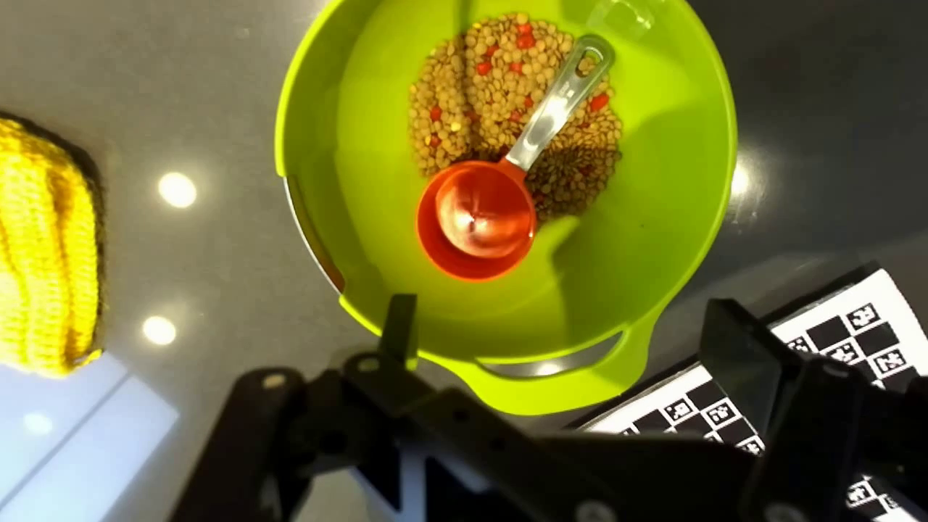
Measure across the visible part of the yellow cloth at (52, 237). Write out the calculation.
Actual size ≈ 16.6 cm
Endpoints: (52, 133), (52, 377)
Apparent size = 377 - 133 = 244 px
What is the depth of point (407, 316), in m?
0.14
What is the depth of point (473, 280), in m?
0.27
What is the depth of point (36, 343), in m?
0.35
